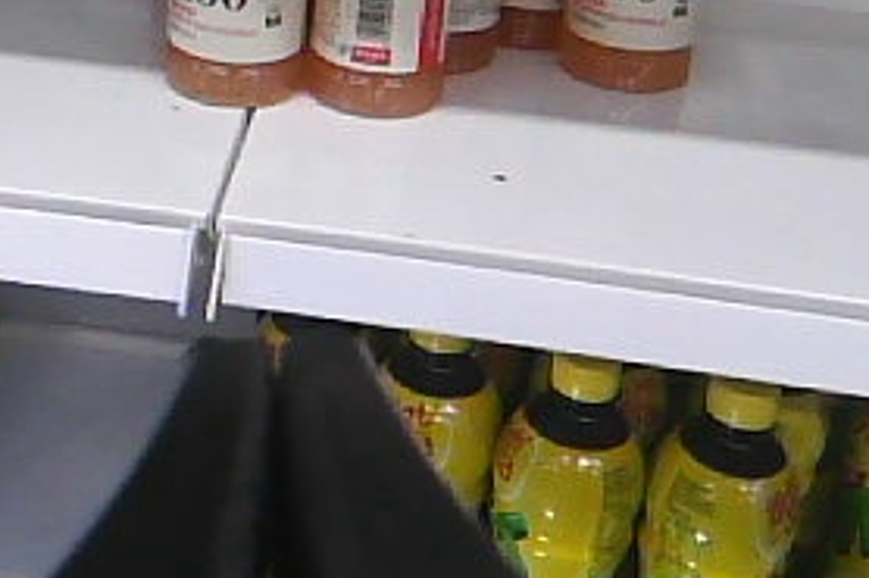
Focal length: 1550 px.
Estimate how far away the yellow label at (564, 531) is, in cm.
69.3
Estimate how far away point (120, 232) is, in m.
0.602
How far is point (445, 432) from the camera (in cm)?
72.6
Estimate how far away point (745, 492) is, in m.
0.684
